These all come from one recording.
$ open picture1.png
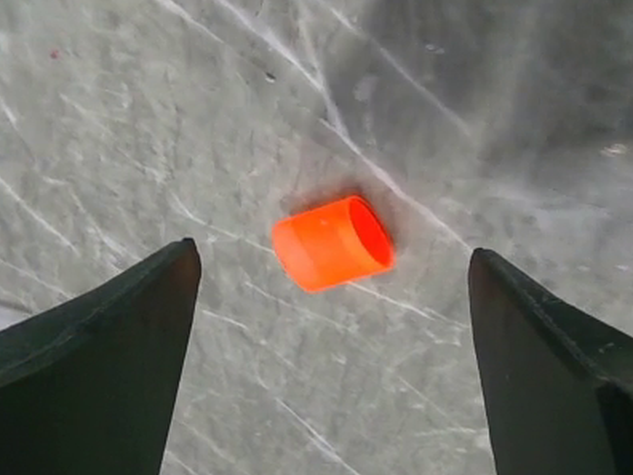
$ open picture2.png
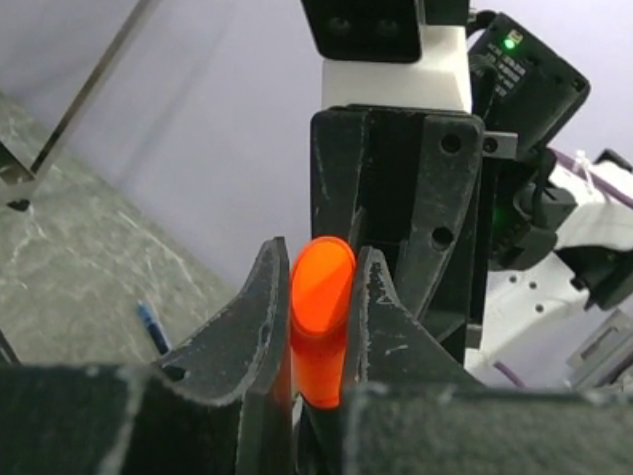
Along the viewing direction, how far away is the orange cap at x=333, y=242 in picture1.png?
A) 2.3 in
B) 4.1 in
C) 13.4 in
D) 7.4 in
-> D
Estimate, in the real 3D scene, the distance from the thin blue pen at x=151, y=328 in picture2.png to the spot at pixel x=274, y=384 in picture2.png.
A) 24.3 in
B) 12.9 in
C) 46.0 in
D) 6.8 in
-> A
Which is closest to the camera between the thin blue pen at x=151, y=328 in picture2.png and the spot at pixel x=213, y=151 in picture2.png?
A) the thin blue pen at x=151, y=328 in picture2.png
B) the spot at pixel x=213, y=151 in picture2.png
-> A
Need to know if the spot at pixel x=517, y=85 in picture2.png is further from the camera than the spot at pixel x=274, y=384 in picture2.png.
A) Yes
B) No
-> A
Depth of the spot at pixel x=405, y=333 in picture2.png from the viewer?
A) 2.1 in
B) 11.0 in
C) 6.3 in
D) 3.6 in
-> D
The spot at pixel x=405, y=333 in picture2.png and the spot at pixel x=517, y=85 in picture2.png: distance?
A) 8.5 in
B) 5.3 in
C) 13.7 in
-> A
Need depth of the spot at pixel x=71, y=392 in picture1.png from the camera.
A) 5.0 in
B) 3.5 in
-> B
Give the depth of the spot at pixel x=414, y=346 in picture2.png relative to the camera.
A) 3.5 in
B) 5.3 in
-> A
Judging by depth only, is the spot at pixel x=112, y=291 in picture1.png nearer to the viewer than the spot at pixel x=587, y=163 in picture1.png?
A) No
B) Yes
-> B
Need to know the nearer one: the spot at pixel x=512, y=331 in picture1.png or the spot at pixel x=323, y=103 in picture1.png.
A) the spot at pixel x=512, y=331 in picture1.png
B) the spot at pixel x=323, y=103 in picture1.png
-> A
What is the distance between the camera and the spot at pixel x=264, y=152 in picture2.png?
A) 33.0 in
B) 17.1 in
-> A
